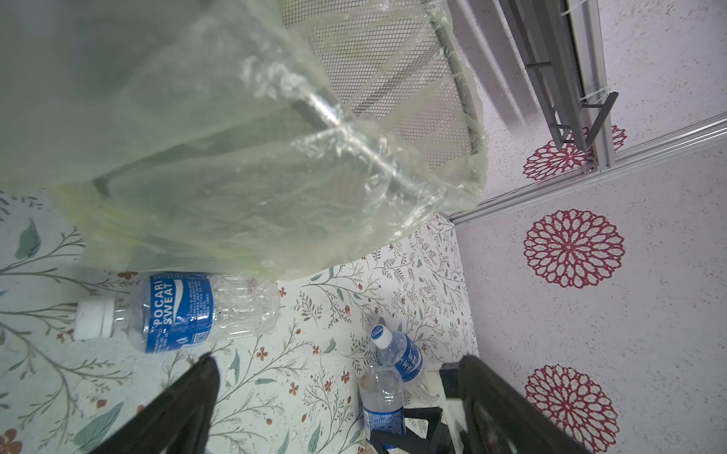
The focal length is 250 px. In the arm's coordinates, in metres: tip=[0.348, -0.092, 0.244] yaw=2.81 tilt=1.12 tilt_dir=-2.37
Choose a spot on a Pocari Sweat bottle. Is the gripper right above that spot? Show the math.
Pocari Sweat bottle: at (379, 383)
Going straight down, the gripper lands at: (183, 364)
Error right in the picture ~ 0.247 m
Error up in the picture ~ -0.025 m
Picture right, in the arm's axes = (cos(yaw), sin(yaw)) = (cos(2.81), sin(2.81)) = (-0.946, 0.326)
Picture up, in the arm's axes = (-sin(yaw), cos(yaw)) = (-0.326, -0.946)
Move = error right * picture right + error up * picture up = 0.247 * (-0.946, 0.326) + (-0.025) * (-0.326, -0.946) = (-0.226, 0.104) m
Target = tip + move = (0.348, -0.092) + (-0.226, 0.104) = (0.122, 0.012) m
Distance to move = sqrt((-0.226)**2 + 0.104**2) = 0.249 m
Lined up (within 0.02 m)? 0.249 >= 0.02, so no
